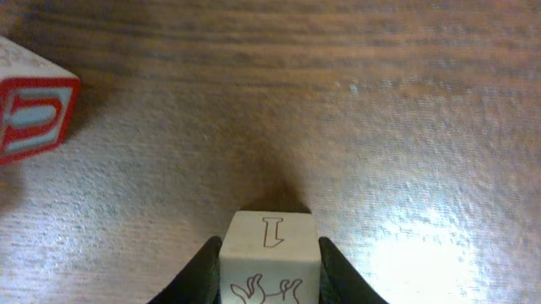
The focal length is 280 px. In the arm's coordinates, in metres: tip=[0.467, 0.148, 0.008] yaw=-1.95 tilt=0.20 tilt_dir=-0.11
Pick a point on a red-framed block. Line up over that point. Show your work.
Red-framed block: at (35, 114)
Where the gripper would land: (267, 251)
Error right in the image: about -0.075 m
Error up in the image: about 0.047 m
Image right, in the arm's axes = (cos(yaw), sin(yaw)) = (cos(-1.95), sin(-1.95)) = (-0.370, -0.929)
Image up, in the arm's axes = (-sin(yaw), cos(yaw)) = (0.929, -0.370)
Move = error right * image right + error up * image up = -0.075 * (-0.370, -0.929) + 0.047 * (0.929, -0.370) = (0.071, 0.052) m
Goal = tip + move = (0.467, 0.148) + (0.071, 0.052) = (0.538, 0.200) m
Length of the move = sqrt(0.071^2 + 0.052^2) = 0.088 m
Already lined up (within 0.02 m)? 0.088 >= 0.02, so no
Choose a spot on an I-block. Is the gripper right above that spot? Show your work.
I-block: at (270, 252)
Where the gripper would land: (267, 251)
Error right in the image: about 0.002 m
Error up in the image: about 0.008 m
Image right, in the arm's axes = (cos(yaw), sin(yaw)) = (cos(-1.95), sin(-1.95)) = (-0.370, -0.929)
Image up, in the arm's axes = (-sin(yaw), cos(yaw)) = (0.929, -0.370)
Move = error right * image right + error up * image up = 0.002 * (-0.370, -0.929) + 0.008 * (0.929, -0.370) = (0.007, -0.005) m
Goal = tip + move = (0.467, 0.148) + (0.007, -0.005) = (0.474, 0.143) m
Length of the move = sqrt(0.007^2 + (-0.005)^2) = 0.009 m
Lined up (within 0.02 m)? 0.009 < 0.02, so yes
